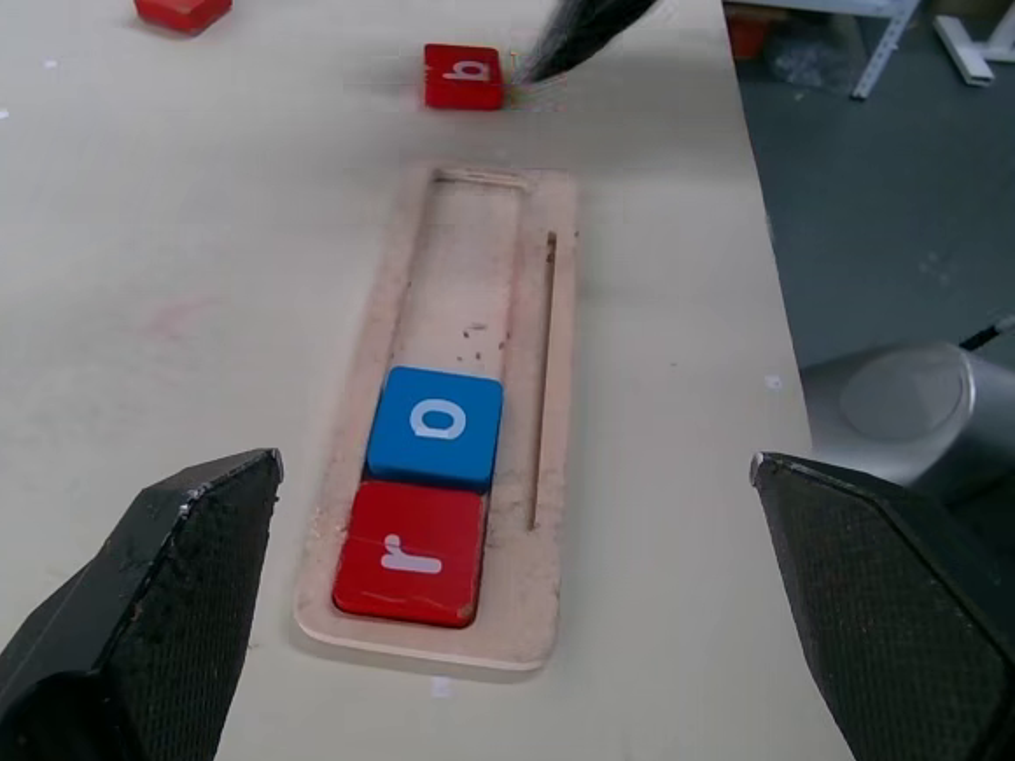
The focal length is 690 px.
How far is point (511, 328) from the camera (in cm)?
19.8
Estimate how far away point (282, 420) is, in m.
0.187
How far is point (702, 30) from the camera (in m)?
0.314
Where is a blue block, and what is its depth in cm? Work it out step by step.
Location: (438, 420)
Endpoints: (375, 420), (497, 437)
Apparent size = sqrt((497 - 375)^2 + (437 - 420)^2) = 123 px
Real size: about 3.1 cm
Distance = focal length * real size / apparent size = 690 * 3.1 / 123 = 17.4 cm
